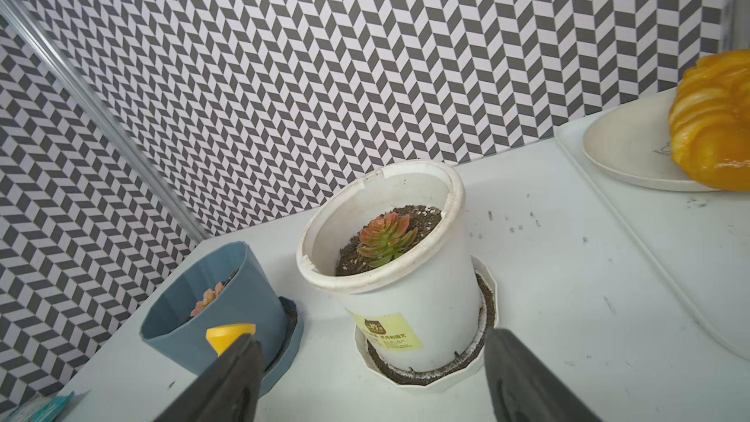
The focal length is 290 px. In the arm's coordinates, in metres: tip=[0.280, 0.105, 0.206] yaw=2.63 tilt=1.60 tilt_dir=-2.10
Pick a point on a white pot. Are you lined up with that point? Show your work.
White pot: at (410, 308)
Spot straight below the gripper: below the image
Offset right in the image ≈ -0.002 m
Offset up in the image ≈ 0.102 m
Image right, in the arm's axes = (cos(yaw), sin(yaw)) = (cos(2.63), sin(2.63)) = (-0.872, 0.490)
Image up, in the arm's axes = (-sin(yaw), cos(yaw)) = (-0.490, -0.872)
Move = offset right * image right + offset up * image up = -0.002 * (-0.872, 0.490) + 0.102 * (-0.490, -0.872) = (-0.048, -0.090) m
New position = tip + move = (0.280, 0.105) + (-0.048, -0.090) = (0.232, 0.015) m
Length of the move = sqrt((-0.048)^2 + (-0.090)^2) = 0.102 m
Lined up (within 0.02 m)? 0.102 >= 0.02, so no
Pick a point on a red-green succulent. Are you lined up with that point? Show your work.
Red-green succulent: at (387, 239)
Spot straight below the gripper: below the image
Offset right in the image ≈ -0.007 m
Offset up in the image ≈ 0.168 m
Image right, in the arm's axes = (cos(yaw), sin(yaw)) = (cos(2.63), sin(2.63)) = (-0.872, 0.490)
Image up, in the arm's axes = (-sin(yaw), cos(yaw)) = (-0.490, -0.872)
Move = offset right * image right + offset up * image up = -0.007 * (-0.872, 0.490) + 0.168 * (-0.490, -0.872) = (-0.076, -0.150) m
New position = tip + move = (0.280, 0.105) + (-0.076, -0.150) = (0.204, -0.045) m
Length of the move = sqrt((-0.076)^2 + (-0.150)^2) = 0.168 m
Lined up (within 0.02 m)? 0.168 >= 0.02, so no
